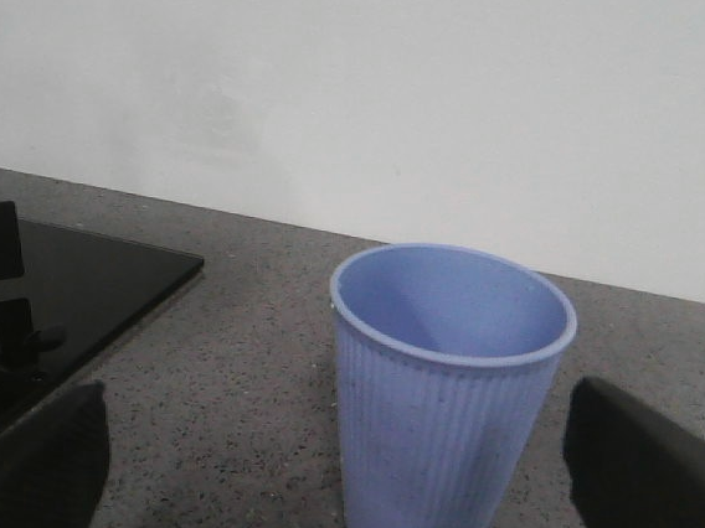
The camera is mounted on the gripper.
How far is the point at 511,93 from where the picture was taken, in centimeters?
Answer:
43.8 cm.
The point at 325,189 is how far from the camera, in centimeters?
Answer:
50.9 cm.
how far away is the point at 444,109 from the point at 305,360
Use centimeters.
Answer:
22.2 cm.
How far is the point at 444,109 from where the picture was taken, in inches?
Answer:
17.9 in.
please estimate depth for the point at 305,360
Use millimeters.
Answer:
351 mm.
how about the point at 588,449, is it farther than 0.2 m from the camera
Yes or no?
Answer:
No.
